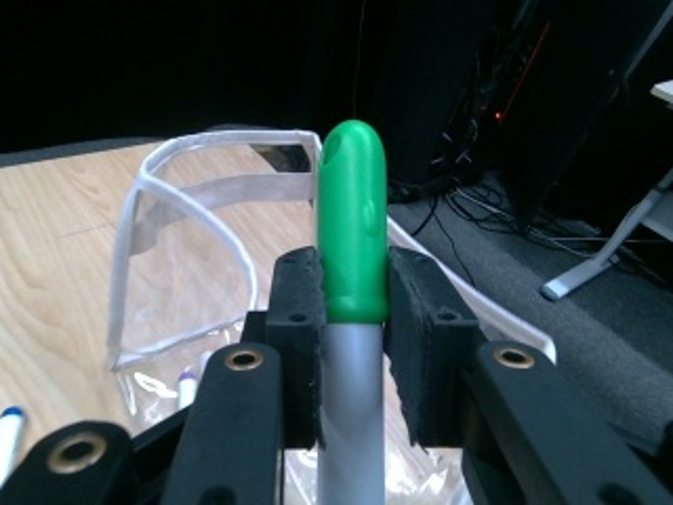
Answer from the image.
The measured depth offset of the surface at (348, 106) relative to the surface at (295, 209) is 41.9 inches.
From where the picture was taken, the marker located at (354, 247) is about 4.4 inches away.
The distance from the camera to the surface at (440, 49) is 59.3 inches.
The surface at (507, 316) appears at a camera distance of 9.3 inches.
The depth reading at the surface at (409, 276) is 3.7 inches.
